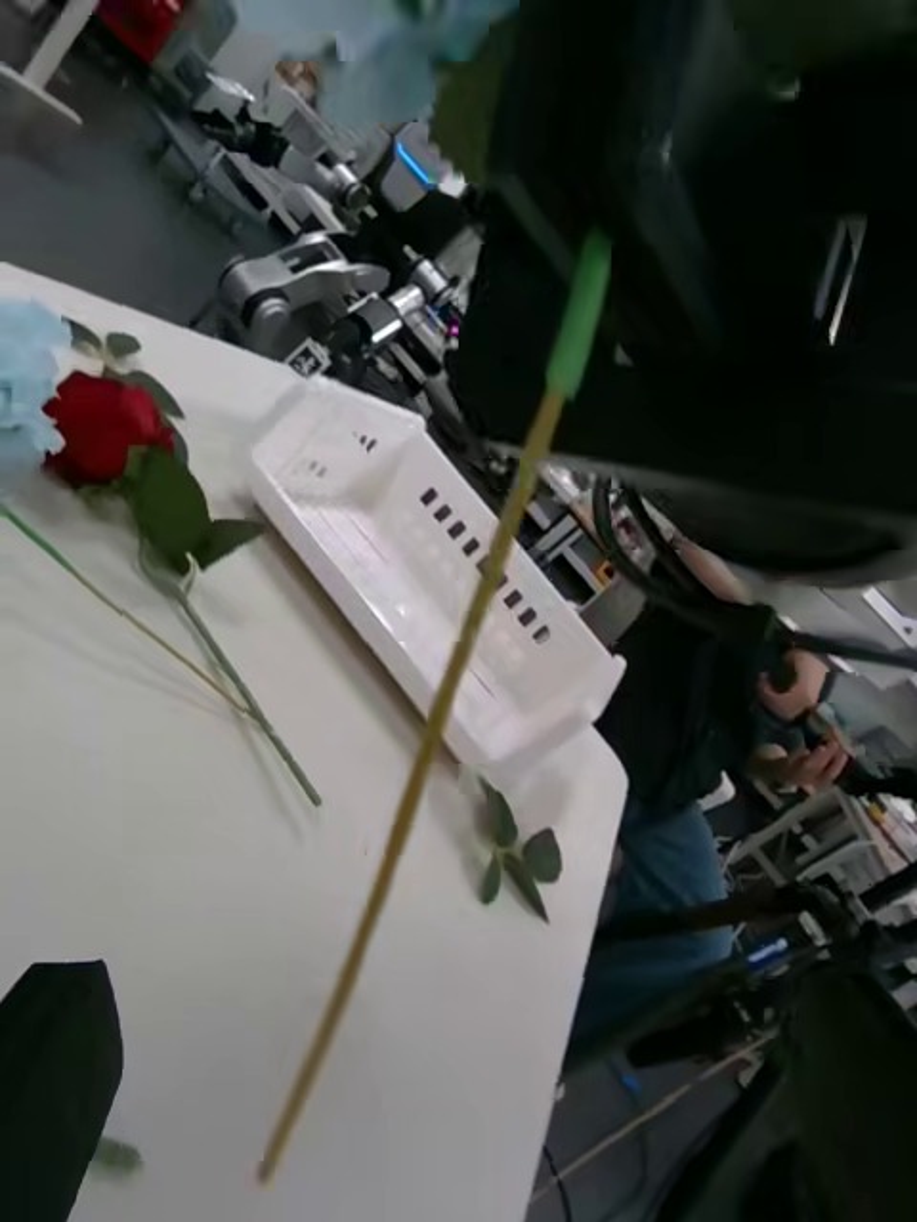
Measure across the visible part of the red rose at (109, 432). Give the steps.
Real size ~ 6.2 cm
Endpoints: (109, 379), (109, 482)
Size in the image = 482 - 379 = 103 px
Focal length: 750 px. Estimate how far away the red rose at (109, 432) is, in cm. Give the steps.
Distance = focal length * real size / size in the image = 750 * 6.2 / 103 = 45.1 cm
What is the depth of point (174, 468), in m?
0.454
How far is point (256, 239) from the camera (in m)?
5.152
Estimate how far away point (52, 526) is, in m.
0.434
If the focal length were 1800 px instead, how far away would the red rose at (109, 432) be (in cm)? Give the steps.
Distance = focal length * real size / size in the image = 1800 * 6.2 / 103 = 108.3 cm
